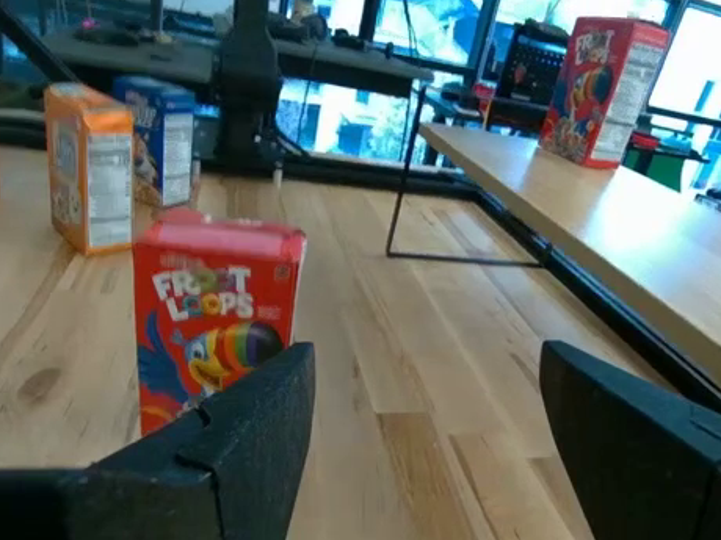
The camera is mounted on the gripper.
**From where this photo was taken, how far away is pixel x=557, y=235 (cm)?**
27.4

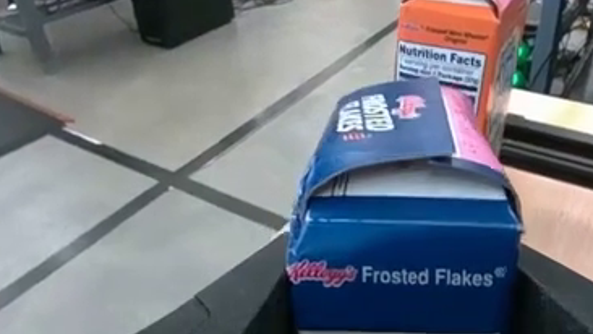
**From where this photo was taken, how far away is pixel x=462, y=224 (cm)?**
7.6

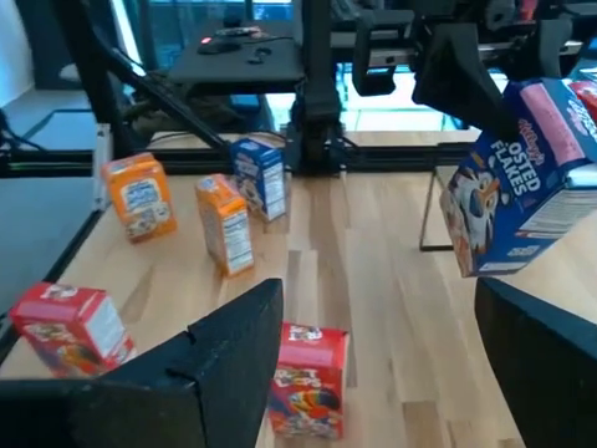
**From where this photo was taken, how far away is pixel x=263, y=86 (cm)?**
108.1

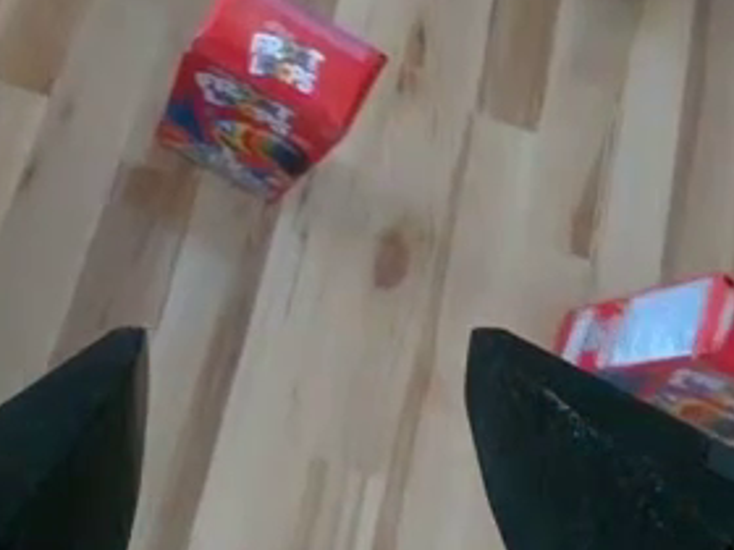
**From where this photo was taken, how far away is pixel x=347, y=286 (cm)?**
45.1

